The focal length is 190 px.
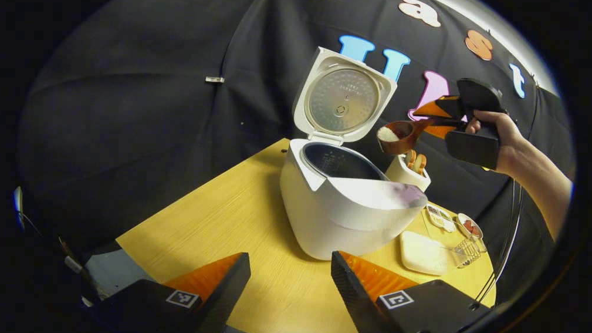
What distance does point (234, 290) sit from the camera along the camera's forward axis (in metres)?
0.097

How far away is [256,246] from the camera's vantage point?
31.7 cm

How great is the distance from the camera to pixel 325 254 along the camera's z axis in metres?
0.290

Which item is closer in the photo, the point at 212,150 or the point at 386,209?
the point at 386,209

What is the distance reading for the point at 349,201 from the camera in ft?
0.758

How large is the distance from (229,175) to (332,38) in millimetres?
785

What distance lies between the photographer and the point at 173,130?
678 millimetres

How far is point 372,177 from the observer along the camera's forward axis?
440 millimetres

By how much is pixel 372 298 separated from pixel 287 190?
0.334 m

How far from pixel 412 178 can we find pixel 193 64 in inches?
37.22

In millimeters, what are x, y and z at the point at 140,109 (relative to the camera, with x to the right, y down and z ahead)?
(-561, -243, 477)

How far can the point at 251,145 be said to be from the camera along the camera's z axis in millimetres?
932

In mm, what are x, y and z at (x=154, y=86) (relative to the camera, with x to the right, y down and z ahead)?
(-514, -343, 481)

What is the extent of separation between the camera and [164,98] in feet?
1.821

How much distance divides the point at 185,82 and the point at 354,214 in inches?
31.52

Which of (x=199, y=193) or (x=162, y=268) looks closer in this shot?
(x=162, y=268)

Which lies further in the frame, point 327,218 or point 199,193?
point 199,193
